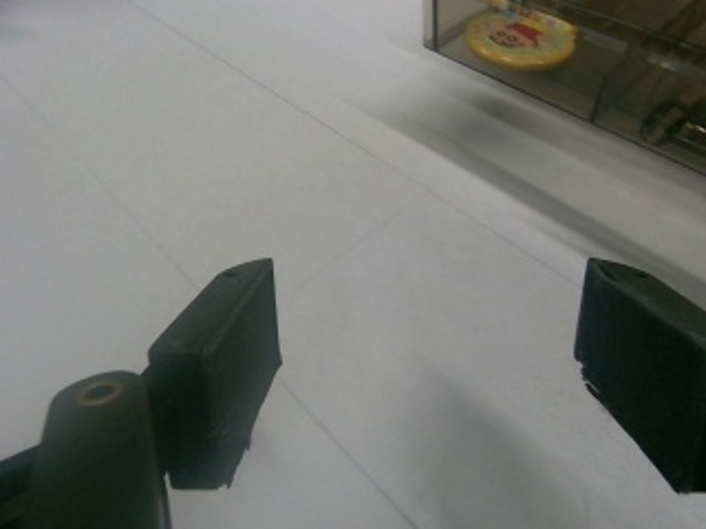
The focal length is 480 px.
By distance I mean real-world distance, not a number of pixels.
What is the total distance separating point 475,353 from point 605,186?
97 mm

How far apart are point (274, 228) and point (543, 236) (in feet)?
0.34

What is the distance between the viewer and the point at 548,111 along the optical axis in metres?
0.22

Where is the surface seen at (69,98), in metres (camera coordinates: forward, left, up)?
(0.257, 0.146, 0.086)

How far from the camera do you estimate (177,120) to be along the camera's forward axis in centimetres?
23.8

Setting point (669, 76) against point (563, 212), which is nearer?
point (669, 76)

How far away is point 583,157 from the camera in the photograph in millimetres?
200

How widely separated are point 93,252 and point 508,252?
15.5 centimetres

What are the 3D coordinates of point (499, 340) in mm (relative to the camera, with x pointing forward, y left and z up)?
(150, -47, -24)

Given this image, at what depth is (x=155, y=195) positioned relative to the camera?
205mm

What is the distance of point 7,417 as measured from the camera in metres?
0.15

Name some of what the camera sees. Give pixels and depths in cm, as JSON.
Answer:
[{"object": "yellow round disc", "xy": [521, 36], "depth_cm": 16.6}]

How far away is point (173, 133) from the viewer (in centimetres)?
23.2

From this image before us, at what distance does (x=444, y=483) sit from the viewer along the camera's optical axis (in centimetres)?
12.6

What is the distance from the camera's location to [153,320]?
16.6cm

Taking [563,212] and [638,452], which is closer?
[638,452]

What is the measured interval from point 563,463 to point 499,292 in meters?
0.06

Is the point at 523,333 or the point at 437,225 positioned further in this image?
the point at 437,225
